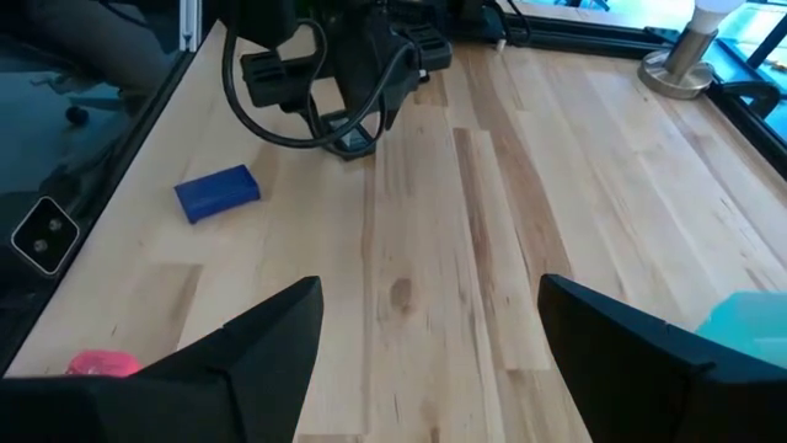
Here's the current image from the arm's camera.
Input: Side offset from my fingertips to the blue block at <225, 190>? Answer in cm. Roughly is fine. Digits only. Count left as positive.
Output: 16
Input: So is the pink block at <113, 363> left of the fingers, or right of them?
Output: left
Input: How far do you have to raise or lower the gripper, in its own frame, to point straight at the pink block at <113, 363>? Answer in cm. Roughly is fine. Digits only. Use signs: + is down.
Output: 10
Input: Distance the end effector must still advance to draw level with the pink block at <113, 363>? Answer in cm. Roughly is fine. Digits only.
Output: 8
Input: What distance separates the blue block at <225, 190> from the camera? Answer in cm. Roughly is fine. Digits only.
Output: 34
